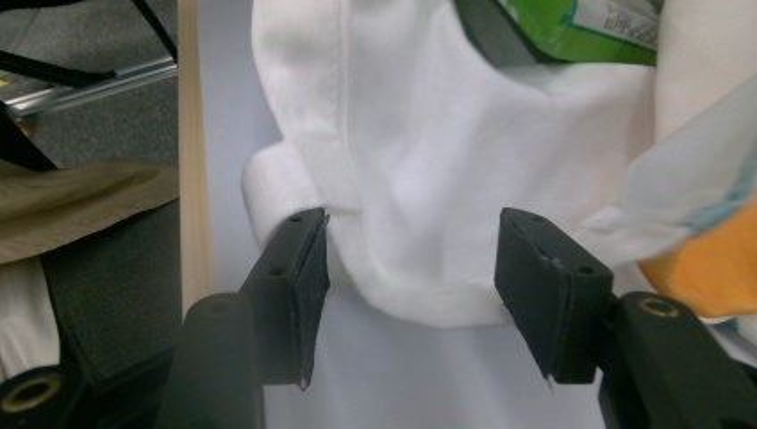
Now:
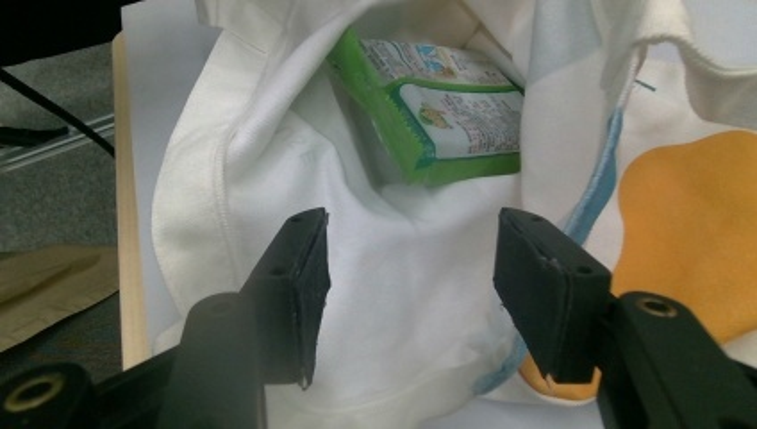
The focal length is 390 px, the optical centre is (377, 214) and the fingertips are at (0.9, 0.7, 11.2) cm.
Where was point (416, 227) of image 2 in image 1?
[544, 98]
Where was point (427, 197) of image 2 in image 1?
[548, 74]
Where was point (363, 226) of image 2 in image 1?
[487, 83]
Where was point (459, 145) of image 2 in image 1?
[598, 14]
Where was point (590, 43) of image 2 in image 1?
out of view
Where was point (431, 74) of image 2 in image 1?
out of view
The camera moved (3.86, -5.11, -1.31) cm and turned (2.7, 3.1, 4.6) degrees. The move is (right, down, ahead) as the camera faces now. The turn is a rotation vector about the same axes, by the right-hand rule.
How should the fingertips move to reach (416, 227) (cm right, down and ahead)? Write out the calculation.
Match in image 1: (544, 98)
Lens distortion: small
With the camera's turn undone = (544, 98) rotated by (-2.7, -3.1, -4.6) degrees = (509, 108)
Shift in y = 108 - 227 = -119 px
Pixels from centre = 108 - 214 = -106 px
Depth = (focal length * move down - pixels from centre * move ahead) / shift = (390 * (-5.11) - (-106) * (-1.31)) / (-119) = (-1992.9 - 138.86) / (-119) = -2131.76 / (-119) = 17.9 cm
Right of the camera = (x - centre x) * depth / focal length = (416 - 377) * 17.9 / 390 = 1.8 cm
Down from the camera = (y - centre y) * depth / focal length = (227 - 214) * 17.9 / 390 = 0.6 cm
From the fingertips = (right, down, depth) - fingertips = (1.8, 0.6, 17.9) - (0.9, 0.7, 11.2) = (0.9, -0.1, 6.7) cm
Is that point where the fingertips would close? no
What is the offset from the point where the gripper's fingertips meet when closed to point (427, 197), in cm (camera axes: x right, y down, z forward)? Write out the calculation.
Match in image 1: (548, 74)
Lens distortion: small
With the camera's turn undone = (548, 74) rotated by (-2.7, -3.1, -4.6) degrees = (510, 85)
Shift in y = 85 - 197 = -112 px
Pixels from centre = 85 - 214 = -129 px
Depth = (focal length * move down - pixels from centre * move ahead) / shift = (390 * (-5.11) - (-129) * (-1.31)) / (-112) = (-1992.9 - 168.99) / (-112) = -2161.89 / (-112) = 19.3 cm
Right of the camera = (x - centre x) * depth / focal length = (427 - 377) * 19.3 / 390 = 2.5 cm
Down from the camera = (y - centre y) * depth / focal length = (197 - 214) * 19.3 / 390 = -0.8 cm
From the fingertips = (right, down, depth) - fingertips = (2.5, -0.8, 19.3) - (0.9, 0.7, 11.2) = (1.6, -1.5, 8.1) cm
Is that point where the fingertips would close? no
